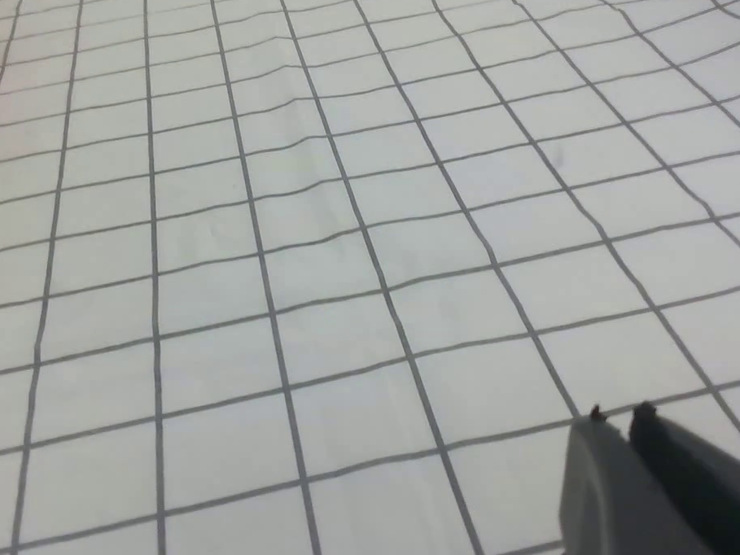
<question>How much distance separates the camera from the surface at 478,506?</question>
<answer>0.234 meters</answer>
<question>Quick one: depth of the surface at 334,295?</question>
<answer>0.306 meters</answer>
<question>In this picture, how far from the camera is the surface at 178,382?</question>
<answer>0.278 meters</answer>
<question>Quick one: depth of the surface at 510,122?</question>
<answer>0.388 meters</answer>
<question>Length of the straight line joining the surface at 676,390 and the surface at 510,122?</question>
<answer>0.177 meters</answer>
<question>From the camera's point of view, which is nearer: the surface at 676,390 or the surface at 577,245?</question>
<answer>The surface at 676,390</answer>
